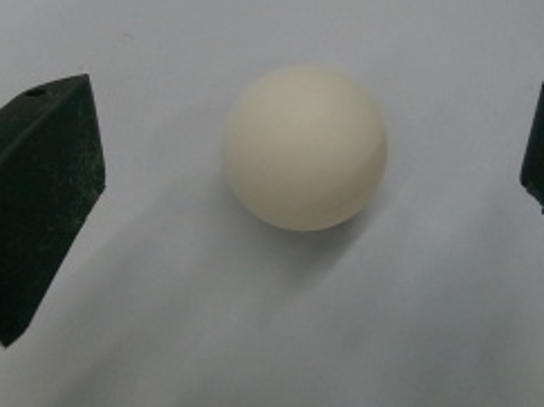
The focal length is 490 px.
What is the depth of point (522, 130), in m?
0.15
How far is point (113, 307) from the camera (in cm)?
11.7
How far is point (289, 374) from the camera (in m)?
0.11
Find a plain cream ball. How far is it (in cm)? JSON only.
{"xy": [307, 146], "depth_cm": 10.0}
